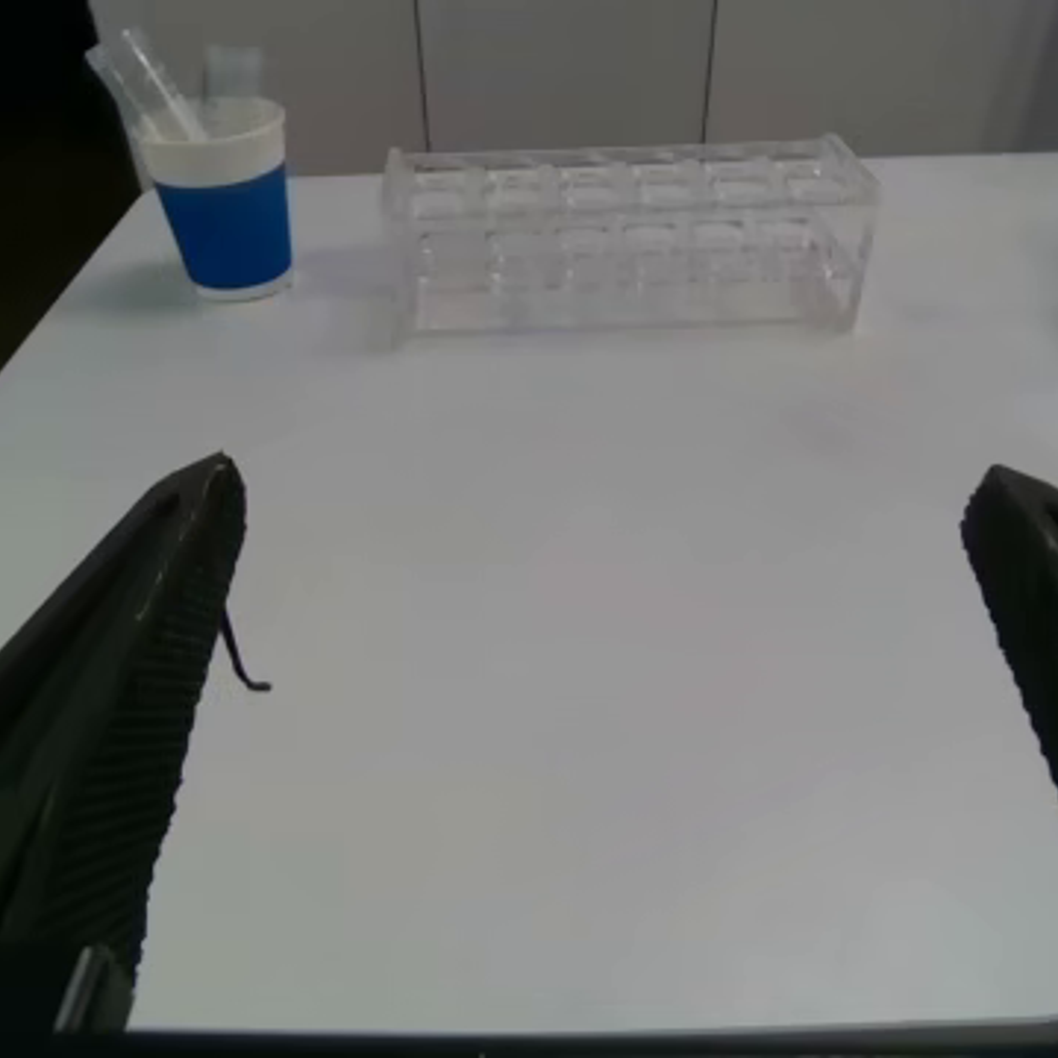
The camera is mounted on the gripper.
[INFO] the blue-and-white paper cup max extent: 10 centimetres
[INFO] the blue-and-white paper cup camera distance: 48 centimetres
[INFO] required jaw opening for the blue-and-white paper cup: 6 centimetres
